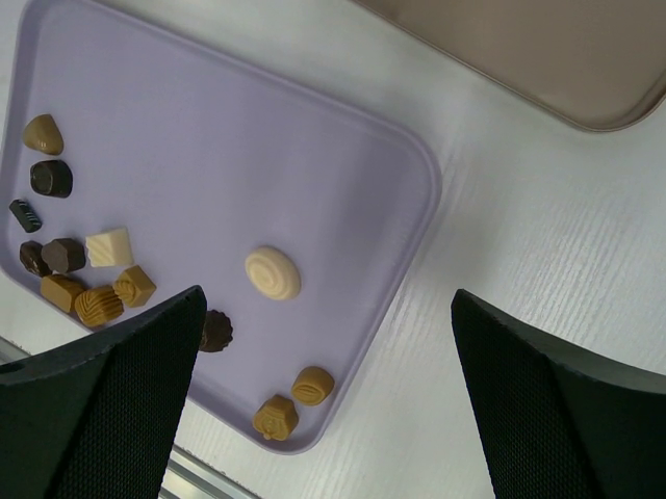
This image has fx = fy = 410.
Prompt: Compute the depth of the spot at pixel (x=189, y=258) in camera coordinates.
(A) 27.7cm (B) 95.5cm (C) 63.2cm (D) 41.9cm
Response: A

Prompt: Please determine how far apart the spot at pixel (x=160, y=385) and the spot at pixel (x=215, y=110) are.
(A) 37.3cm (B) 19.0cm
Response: B

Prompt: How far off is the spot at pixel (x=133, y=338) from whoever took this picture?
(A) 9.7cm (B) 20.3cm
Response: A

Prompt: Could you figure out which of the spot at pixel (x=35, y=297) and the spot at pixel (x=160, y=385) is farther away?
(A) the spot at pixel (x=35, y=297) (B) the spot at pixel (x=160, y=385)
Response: A

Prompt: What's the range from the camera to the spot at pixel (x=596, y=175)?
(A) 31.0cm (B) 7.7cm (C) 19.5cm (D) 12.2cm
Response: C

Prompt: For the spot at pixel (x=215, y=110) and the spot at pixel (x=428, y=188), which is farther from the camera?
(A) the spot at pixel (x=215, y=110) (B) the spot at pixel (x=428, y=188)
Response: A

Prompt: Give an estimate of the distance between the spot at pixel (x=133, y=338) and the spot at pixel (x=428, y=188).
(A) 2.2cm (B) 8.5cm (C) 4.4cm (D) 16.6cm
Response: D

